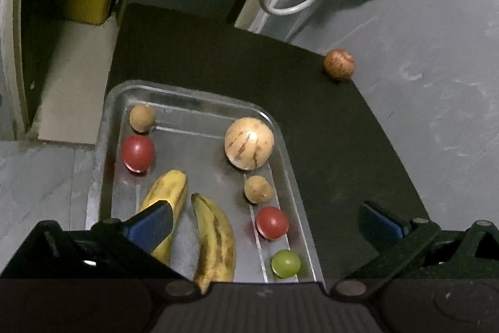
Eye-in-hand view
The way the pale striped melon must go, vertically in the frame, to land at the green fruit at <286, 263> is down.
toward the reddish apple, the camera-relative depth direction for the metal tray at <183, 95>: farther
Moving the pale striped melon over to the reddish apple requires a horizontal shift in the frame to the right.
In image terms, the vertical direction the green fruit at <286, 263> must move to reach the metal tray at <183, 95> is up.
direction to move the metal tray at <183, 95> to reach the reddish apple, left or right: right
